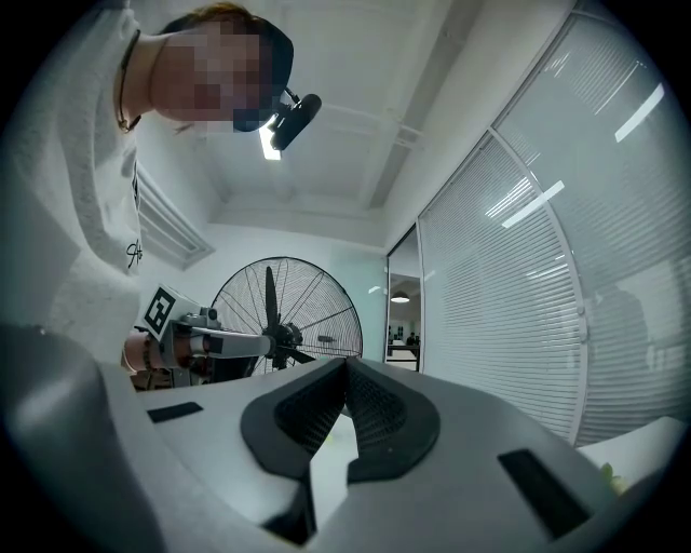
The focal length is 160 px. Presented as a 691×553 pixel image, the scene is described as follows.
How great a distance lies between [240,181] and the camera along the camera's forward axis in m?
2.349

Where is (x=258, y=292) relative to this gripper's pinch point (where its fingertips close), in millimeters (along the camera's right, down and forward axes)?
(-420, 21, 625)

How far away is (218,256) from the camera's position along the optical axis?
2161 mm

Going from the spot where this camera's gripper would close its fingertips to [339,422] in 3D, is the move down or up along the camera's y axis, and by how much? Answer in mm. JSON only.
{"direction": "down", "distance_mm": 446}

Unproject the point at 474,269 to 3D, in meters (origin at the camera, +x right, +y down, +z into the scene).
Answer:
(0.814, -0.047, 0.887)

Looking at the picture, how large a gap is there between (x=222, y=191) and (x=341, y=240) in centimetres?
240.4

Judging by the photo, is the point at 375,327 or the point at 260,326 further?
the point at 375,327

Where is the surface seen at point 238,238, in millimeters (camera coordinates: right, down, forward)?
(-1746, -621, 2302)

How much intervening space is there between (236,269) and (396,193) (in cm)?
267.5

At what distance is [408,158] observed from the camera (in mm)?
1957

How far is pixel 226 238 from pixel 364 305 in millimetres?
2437

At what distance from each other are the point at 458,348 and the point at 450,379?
0.225 m

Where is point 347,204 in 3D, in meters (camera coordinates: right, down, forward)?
(0.004, -1.302, 2.798)

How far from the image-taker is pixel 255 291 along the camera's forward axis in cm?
73.0

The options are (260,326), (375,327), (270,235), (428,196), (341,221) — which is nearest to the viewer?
(260,326)

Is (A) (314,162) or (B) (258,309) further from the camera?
(A) (314,162)

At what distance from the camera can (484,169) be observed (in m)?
0.785

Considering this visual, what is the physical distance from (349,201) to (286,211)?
1.129m

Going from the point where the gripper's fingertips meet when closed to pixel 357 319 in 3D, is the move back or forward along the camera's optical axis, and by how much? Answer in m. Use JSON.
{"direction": "forward", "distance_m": 0.569}

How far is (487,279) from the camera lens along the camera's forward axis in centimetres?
77.6

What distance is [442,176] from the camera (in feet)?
4.103

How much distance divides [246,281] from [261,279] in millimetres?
81

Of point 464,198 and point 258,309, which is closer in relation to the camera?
point 258,309

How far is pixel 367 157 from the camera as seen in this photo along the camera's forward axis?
6.751 ft

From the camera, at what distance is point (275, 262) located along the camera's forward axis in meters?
0.735

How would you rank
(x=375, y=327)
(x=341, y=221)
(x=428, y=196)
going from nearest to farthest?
(x=428, y=196) → (x=375, y=327) → (x=341, y=221)

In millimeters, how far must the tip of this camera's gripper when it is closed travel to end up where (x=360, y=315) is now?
2124
